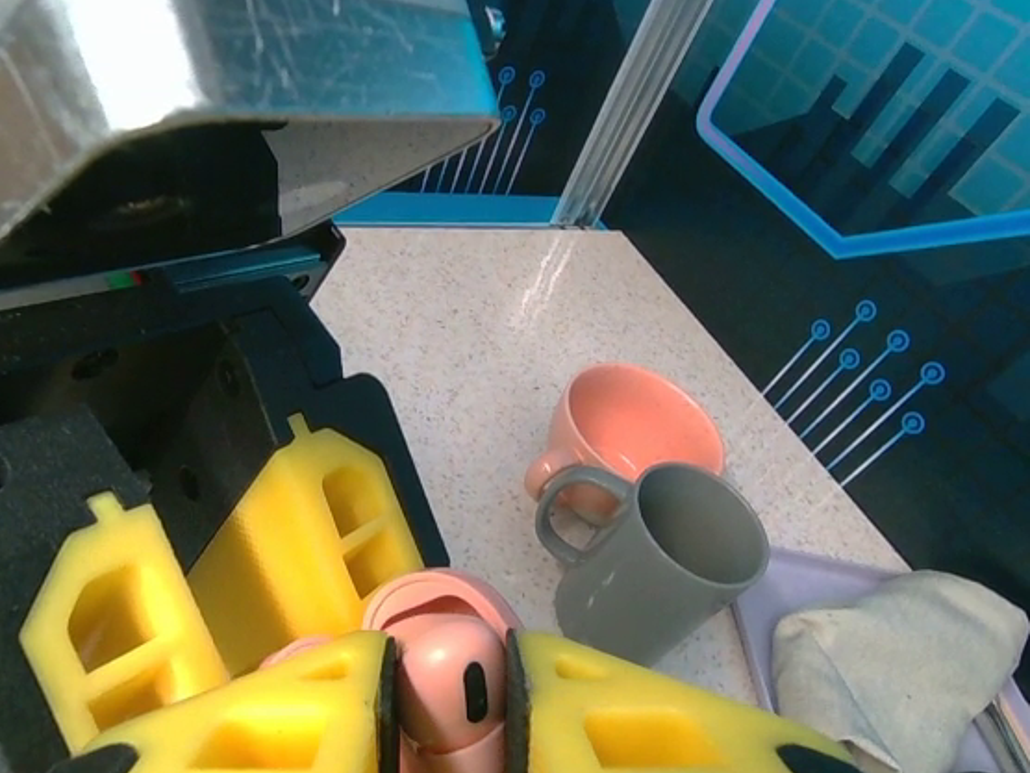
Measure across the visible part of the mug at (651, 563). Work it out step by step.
Actual size ≈ 11.4 cm
Edges: (568, 566), (768, 561)
Apparent size = sqrt((768 - 568)^2 + (566 - 561)^2) = 200 px
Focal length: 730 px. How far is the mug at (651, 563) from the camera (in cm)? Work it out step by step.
Distance from the camera = focal length * actual size / apparent size = 730 * 11.4 / 200 = 41.6 cm
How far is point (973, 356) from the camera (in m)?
0.54
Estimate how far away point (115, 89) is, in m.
0.04
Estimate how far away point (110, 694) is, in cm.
8.1
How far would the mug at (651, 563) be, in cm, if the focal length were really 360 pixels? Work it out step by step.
Distance from the camera = focal length * actual size / apparent size = 360 * 11.4 / 200 = 20.5 cm
